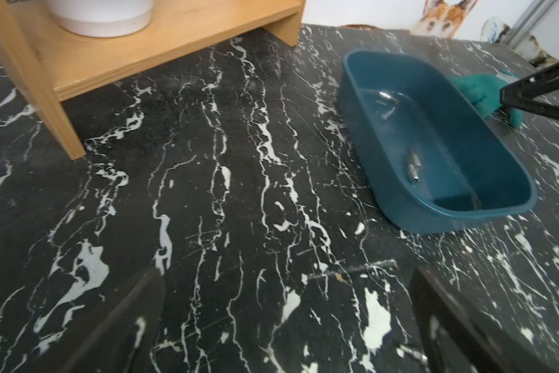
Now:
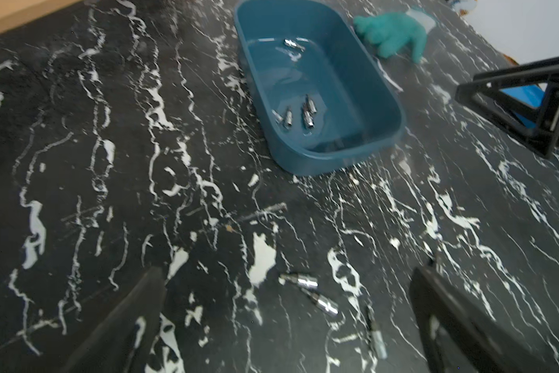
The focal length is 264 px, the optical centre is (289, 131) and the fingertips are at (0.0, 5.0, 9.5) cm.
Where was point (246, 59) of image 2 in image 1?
[359, 104]
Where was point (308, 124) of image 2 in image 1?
[413, 177]
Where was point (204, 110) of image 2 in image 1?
[307, 149]
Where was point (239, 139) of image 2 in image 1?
[342, 182]
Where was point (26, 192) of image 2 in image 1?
[157, 205]
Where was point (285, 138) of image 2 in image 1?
[407, 186]
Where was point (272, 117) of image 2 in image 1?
[391, 162]
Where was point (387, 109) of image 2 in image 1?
[506, 173]
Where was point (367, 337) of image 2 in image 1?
out of view
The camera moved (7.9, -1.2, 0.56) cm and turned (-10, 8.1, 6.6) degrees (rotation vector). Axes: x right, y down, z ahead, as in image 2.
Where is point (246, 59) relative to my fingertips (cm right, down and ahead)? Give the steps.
Match in image 1: (359, 104)
Lens distortion: small
Corrected for the turn = (359, 104) rotated by (10, -8.1, -6.6) degrees = (316, 52)
Shift in x = 316 - 246 = 70 px
Pixels from centre = 316 - 289 = 27 px
Depth = (focal length · move right - pixels from centre · move ahead) / shift = (264 · 7.9 - 27 · 0.56) / 70 = (2085.6 - 15.12) / 70 = 2070.48 / 70 = 29.6 cm
Right of the camera ≈ -4.8 cm
Down from the camera ≈ -7.6 cm
Offset = (right, down, depth) - fingertips = (-4.8, -7.6, 29.6) - (0.0, 5.0, 9.5) = (-4.8, -12.6, 20.1) cm
Between the fingers? no
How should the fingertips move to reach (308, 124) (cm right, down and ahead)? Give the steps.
Match in image 1: (413, 177)
Lens distortion: small
Corrected for the turn = (413, 177) rotated by (10, -8.1, -6.6) degrees = (371, 118)
Shift in x = 371 - 308 = 63 px
Pixels from centre = 371 - 289 = 82 px
Depth = (focal length · move right - pixels from centre · move ahead) / shift = (264 · 7.9 - 82 · 0.56) / 63 = (2085.6 - 45.92) / 63 = 2039.68 / 63 = 32.4 cm
Right of the camera = (x - centre x) · depth / focal length = (308 - 289) · 32.4 / 264 = 2.3 cm
Down from the camera = (y - centre y) · depth / focal length = (124 - 131) · 32.4 / 264 = -0.9 cm
Offset = (right, down, depth) - fingertips = (2.3, -0.9, 32.4) - (0.0, 5.0, 9.5) = (2.3, -5.9, 22.9) cm
Between the fingers? no
